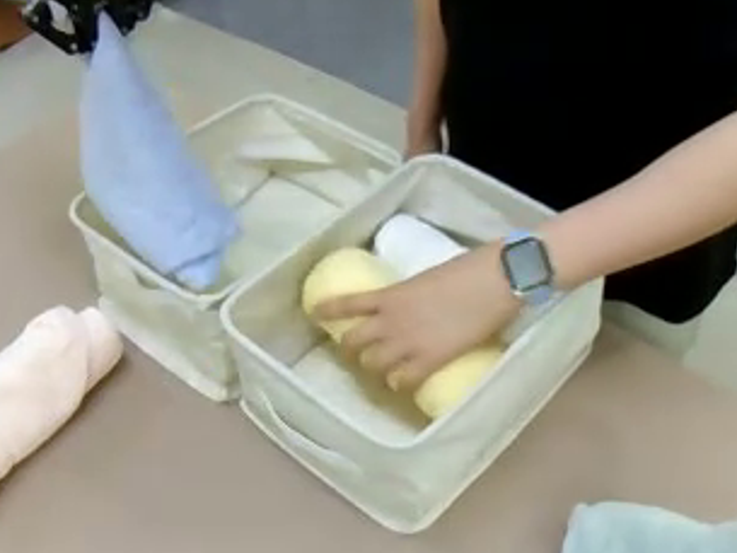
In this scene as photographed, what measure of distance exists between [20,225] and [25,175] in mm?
103

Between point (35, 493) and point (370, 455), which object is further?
point (35, 493)

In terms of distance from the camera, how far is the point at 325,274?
770mm

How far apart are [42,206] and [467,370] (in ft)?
2.029

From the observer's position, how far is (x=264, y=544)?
0.709m

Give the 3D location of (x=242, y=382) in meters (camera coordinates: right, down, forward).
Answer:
(-0.109, 0.091, 0.751)

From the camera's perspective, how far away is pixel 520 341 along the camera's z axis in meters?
0.665

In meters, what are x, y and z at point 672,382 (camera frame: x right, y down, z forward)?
(0.289, 0.096, 0.793)

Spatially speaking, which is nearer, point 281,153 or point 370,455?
point 370,455

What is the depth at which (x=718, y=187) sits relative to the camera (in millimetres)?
630

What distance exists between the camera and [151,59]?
9.509 ft

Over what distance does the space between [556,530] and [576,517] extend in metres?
0.022

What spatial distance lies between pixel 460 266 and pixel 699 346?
4.867ft

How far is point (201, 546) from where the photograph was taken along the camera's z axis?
71.1 cm

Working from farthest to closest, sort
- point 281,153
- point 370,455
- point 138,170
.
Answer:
1. point 281,153
2. point 138,170
3. point 370,455

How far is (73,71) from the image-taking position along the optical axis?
2929mm

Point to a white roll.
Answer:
(416, 247)

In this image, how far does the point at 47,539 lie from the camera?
72.5 centimetres
